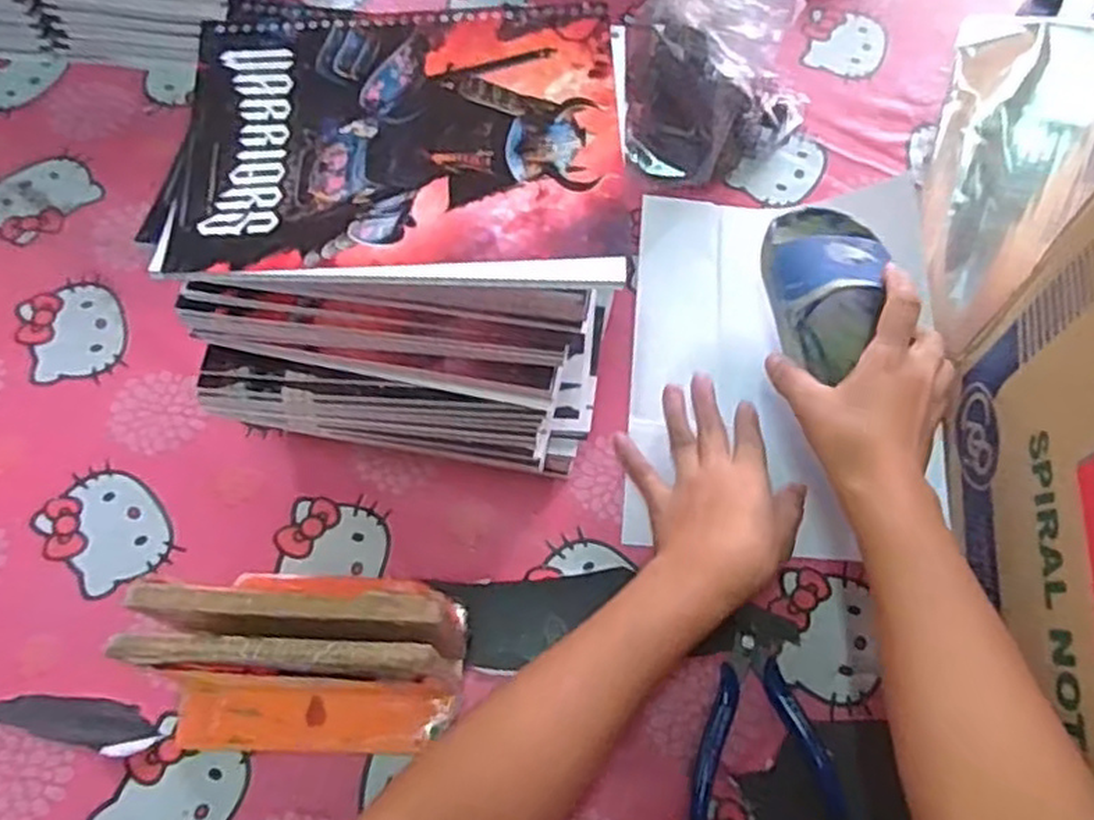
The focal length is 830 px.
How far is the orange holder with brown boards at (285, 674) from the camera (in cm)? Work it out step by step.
Edge pixels: (107, 656), (462, 663)
Physical span: about 19.3 cm
Apparent span = sqrt((462 - 107)^2 + (663 - 656)^2) = 355 px
Depth = focal length * physical span / apparent span = 830 * 19.3 / 355 = 45.1 cm
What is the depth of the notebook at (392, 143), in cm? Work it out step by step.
Edge pixels: (173, 182), (634, 188)
Physical span: about 21.0 cm
Apparent span = sqrt((634 - 173)^2 + (188 - 182)^2) = 461 px
Depth = focal length * physical span / apparent span = 830 * 21.0 / 461 = 37.8 cm
